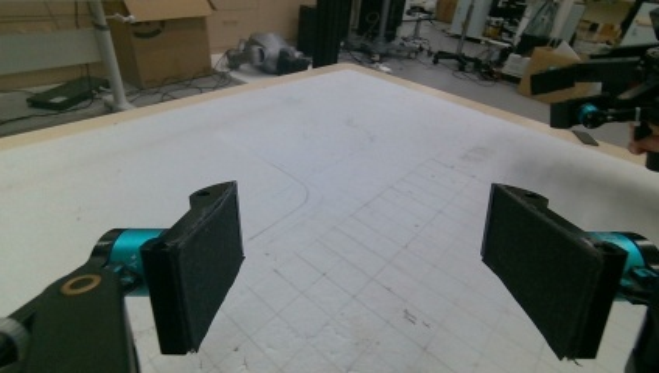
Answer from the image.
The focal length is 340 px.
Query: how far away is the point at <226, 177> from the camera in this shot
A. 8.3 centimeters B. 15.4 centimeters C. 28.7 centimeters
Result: C
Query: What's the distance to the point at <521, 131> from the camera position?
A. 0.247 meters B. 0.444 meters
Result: B
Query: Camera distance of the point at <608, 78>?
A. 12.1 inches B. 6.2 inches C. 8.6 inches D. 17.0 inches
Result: A
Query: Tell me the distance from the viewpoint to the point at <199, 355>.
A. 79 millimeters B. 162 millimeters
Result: B
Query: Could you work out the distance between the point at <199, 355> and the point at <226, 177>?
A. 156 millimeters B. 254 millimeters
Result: A
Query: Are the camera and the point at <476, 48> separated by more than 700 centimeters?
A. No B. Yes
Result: A
